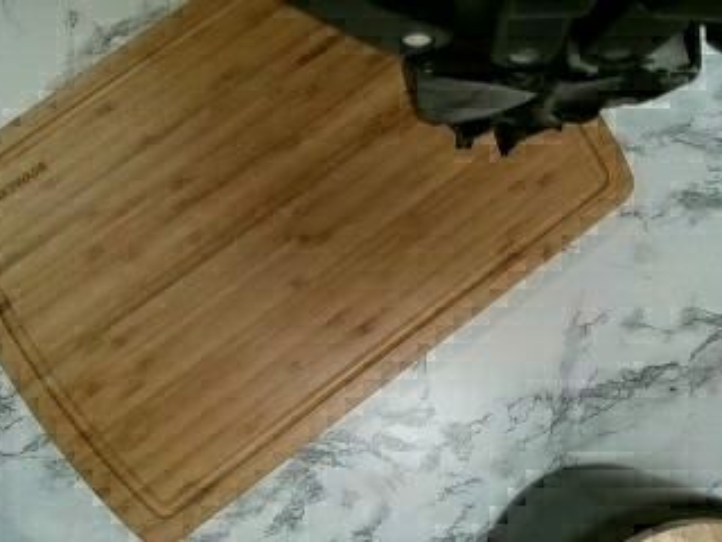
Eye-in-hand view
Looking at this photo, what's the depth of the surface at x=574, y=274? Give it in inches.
~19 inches
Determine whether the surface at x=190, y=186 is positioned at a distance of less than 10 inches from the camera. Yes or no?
No
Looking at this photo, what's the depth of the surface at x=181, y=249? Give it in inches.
~18 inches
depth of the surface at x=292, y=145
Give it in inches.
~19 inches
